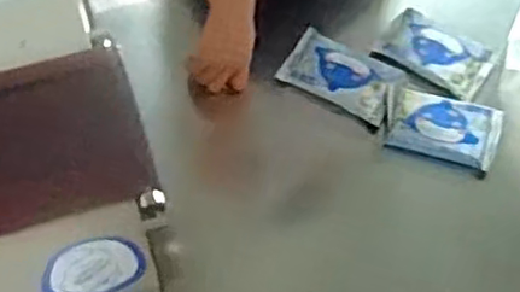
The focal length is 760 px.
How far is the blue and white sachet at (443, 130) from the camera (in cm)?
91.7
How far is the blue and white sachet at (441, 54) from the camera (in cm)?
95.7
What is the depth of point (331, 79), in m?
0.94
